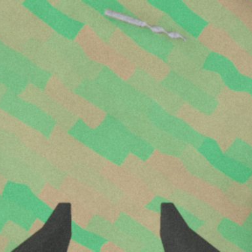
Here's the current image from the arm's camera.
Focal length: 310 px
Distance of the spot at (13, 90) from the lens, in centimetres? The spot at (13, 90) sits about 27.7 centimetres away.
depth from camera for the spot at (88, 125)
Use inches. Somewhere near 11.2 inches.
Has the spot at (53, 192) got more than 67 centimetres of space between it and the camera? No
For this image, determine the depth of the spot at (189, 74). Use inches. I'd estimate 11.1 inches.
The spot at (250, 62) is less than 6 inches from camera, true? No
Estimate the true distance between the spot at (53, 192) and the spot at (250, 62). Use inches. It's about 8.5 inches.
